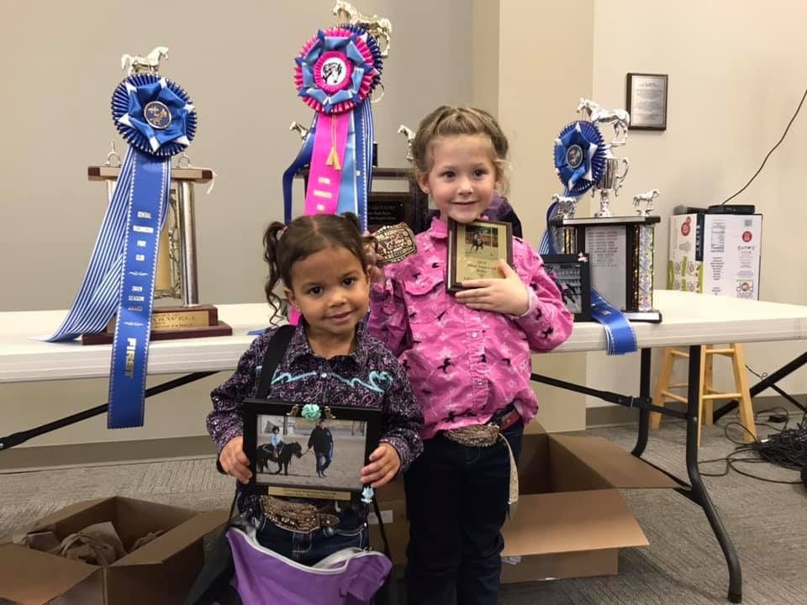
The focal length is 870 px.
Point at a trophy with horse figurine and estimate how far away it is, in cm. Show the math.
Location: (604, 227)
Edge pixels: (579, 101), (632, 345)
Size in the image = sqrt((632 - 579)^2 + (345 - 101)^2) = 250 px
Physical size ≈ 49.0 cm
Depth = focal length * physical size / size in the image = 870 * 49.0 / 250 = 170.5 cm
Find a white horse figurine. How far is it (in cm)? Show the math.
Location: (608, 118)
Edge pixels: (580, 100), (627, 133)
Size in the image = sqrt((627 - 580)^2 + (133 - 100)^2) = 57 px
Physical size ≈ 11.6 cm
Depth = focal length * physical size / size in the image = 870 * 11.6 / 57 = 177.1 cm
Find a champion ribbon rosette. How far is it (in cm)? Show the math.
Location: (134, 234)
Edge pixels: (108, 426), (156, 76)
Size in the image = sqrt((156 - 108)^2 + (426 - 76)^2) = 353 px
Physical size ≈ 59.1 cm
Depth = focal length * physical size / size in the image = 870 * 59.1 / 353 = 145.7 cm
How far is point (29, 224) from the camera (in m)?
2.37
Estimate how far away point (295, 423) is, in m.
1.24
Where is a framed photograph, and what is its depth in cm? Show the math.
Location: (308, 448)
Edge pixels: (244, 446), (377, 446)
Size in the image = 377 - 244 = 133 px
Physical size ≈ 19.1 cm
Depth = focal length * physical size / size in the image = 870 * 19.1 / 133 = 124.9 cm
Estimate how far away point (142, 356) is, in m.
1.39
